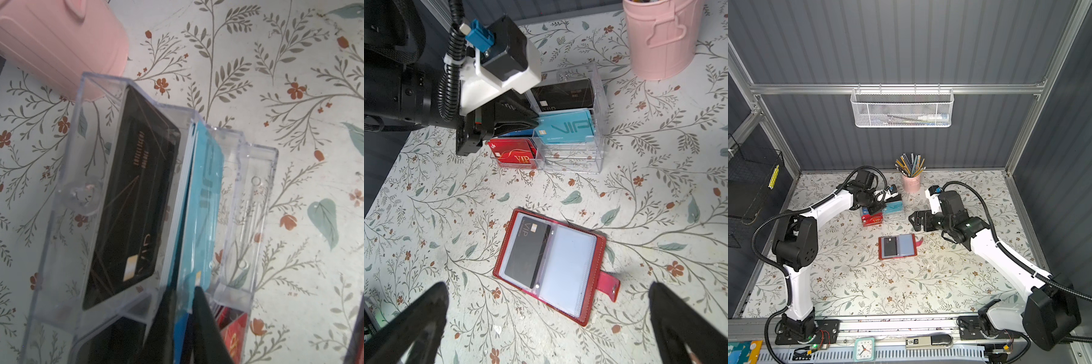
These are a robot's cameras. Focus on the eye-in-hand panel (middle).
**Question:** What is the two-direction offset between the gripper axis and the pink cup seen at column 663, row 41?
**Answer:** Right 15 centimeters; up 12 centimeters

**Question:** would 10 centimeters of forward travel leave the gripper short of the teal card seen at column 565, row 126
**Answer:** Yes

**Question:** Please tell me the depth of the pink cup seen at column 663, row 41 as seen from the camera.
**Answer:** 26 centimeters

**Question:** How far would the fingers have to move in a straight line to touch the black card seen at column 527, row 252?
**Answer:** 22 centimeters

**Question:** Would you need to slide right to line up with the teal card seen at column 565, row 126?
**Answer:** Yes

